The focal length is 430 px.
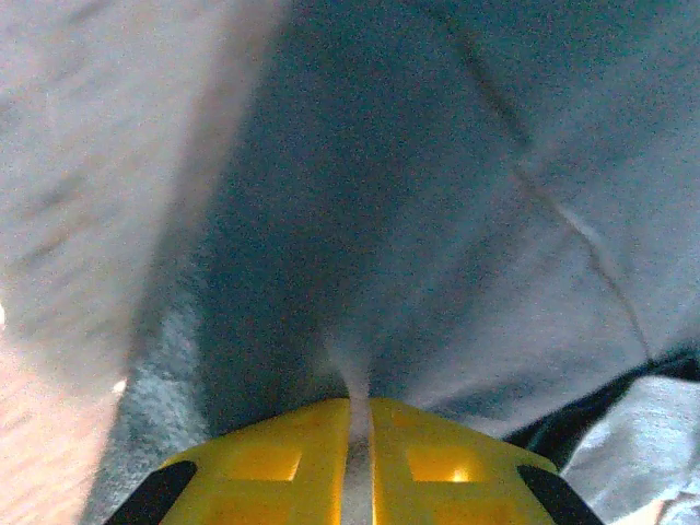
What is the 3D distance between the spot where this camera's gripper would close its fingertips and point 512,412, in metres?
0.05

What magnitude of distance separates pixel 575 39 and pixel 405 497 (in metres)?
0.08

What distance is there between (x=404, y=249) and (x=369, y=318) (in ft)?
0.05

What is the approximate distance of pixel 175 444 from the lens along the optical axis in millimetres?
78

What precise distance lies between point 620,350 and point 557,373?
25 millimetres

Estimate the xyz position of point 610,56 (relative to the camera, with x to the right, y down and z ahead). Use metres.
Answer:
(0.051, -0.040, 0.082)

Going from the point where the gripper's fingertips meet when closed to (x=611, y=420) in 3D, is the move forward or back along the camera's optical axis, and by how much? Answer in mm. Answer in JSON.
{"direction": "forward", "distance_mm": 48}

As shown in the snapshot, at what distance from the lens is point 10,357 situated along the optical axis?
60 mm

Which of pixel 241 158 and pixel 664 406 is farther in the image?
pixel 664 406

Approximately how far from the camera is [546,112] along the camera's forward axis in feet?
0.28

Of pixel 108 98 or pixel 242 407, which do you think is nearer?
pixel 108 98

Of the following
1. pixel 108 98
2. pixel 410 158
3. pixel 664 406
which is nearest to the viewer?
pixel 108 98

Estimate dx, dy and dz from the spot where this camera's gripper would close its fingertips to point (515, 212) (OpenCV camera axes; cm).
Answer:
(3.7, -4.5, 0.4)

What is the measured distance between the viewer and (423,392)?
4.05 inches

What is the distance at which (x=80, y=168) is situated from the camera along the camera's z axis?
52mm

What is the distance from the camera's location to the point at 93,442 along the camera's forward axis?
2.83 inches

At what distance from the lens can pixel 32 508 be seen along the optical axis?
2.89 inches

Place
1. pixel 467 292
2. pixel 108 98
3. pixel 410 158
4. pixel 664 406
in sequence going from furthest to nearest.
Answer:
pixel 664 406
pixel 467 292
pixel 410 158
pixel 108 98

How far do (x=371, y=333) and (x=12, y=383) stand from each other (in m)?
0.06

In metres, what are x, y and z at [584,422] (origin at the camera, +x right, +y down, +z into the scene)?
(0.076, 0.052, 0.137)

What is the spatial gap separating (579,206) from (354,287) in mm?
60

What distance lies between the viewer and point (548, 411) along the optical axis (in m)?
0.13

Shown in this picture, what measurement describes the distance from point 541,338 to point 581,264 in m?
0.02

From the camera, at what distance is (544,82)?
0.08 metres

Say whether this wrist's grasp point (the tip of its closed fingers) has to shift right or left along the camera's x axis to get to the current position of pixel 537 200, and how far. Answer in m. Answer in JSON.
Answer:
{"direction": "right", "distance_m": 0.042}

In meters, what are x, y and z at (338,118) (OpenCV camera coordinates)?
(-0.002, -0.022, 0.066)
